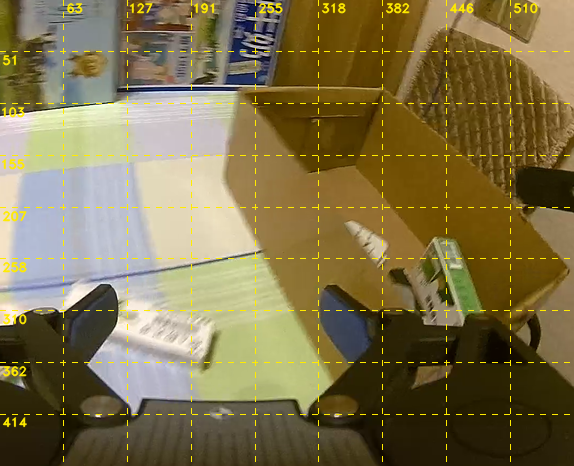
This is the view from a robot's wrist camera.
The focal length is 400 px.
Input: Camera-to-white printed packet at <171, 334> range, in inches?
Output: 12.0 in or so.
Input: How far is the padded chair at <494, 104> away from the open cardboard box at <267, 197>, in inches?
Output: About 24.9 in.
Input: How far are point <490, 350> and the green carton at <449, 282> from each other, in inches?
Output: About 12.4 in, straight-line.
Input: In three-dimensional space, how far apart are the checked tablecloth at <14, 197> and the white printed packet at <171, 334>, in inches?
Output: Estimated: 10.2 in.
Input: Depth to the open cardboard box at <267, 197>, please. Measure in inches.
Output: That's 15.3 in.
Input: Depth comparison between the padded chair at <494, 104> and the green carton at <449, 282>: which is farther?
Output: The padded chair, it's more distant.
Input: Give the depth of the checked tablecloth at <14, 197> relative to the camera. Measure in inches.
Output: About 15.1 in from the camera.
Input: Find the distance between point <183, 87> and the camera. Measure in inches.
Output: That's 24.9 in.
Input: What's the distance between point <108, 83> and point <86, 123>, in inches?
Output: Roughly 3.1 in.
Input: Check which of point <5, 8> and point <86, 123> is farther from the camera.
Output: Point <86, 123> sits farther back.
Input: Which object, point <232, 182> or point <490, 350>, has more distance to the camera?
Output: My answer is point <232, 182>.
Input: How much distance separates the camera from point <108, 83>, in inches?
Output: 21.1 in, roughly.
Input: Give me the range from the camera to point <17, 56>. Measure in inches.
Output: 16.7 in, roughly.
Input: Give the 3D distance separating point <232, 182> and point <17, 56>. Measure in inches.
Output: About 14.0 in, straight-line.
